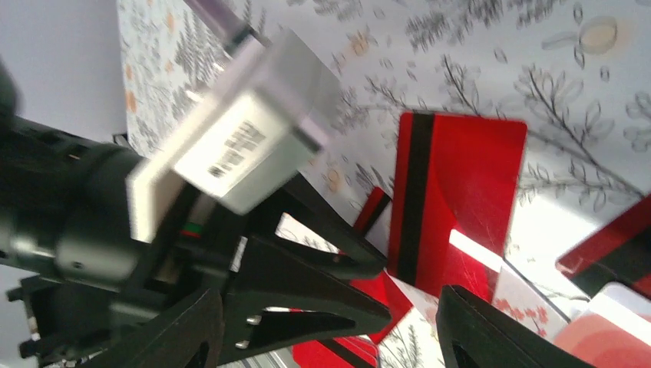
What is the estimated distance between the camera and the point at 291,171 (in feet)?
0.28

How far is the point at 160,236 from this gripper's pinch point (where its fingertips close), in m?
0.06

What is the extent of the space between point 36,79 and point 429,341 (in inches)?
22.66

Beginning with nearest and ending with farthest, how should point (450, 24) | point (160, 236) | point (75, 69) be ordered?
point (160, 236), point (450, 24), point (75, 69)

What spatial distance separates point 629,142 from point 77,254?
0.608 feet

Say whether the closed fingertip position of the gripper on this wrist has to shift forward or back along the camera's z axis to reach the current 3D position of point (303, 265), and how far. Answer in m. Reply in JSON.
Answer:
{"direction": "forward", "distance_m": 0.031}

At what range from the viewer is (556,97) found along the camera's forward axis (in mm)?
110

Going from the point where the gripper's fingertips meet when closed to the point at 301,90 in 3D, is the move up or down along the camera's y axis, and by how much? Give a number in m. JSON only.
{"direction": "up", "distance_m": 0.057}

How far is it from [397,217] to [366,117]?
0.175 ft

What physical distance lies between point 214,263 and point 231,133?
0.05 meters

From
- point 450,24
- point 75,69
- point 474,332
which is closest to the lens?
point 474,332

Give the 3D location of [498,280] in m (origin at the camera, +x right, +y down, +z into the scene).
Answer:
(0.071, 0.039, 0.136)

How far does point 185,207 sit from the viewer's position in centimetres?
11.5

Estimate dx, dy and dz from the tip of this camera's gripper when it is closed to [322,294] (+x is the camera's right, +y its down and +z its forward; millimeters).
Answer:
(-4, 7, 30)

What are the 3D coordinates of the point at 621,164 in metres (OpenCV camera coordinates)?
(0.092, -0.007, 0.102)

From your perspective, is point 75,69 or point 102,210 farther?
point 75,69

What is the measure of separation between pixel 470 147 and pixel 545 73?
0.117ft

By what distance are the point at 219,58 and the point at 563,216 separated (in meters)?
0.25

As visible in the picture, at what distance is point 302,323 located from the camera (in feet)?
0.49

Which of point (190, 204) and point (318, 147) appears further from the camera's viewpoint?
point (190, 204)

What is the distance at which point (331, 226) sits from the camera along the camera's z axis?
15.6 centimetres

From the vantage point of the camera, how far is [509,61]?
118 millimetres

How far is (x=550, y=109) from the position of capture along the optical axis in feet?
0.37

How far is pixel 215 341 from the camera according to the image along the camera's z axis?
0.299 feet

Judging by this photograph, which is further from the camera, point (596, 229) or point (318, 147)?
point (596, 229)

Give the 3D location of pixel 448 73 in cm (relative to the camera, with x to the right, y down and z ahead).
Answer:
(5.0, -4.7, 13.5)

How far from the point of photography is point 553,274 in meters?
0.12
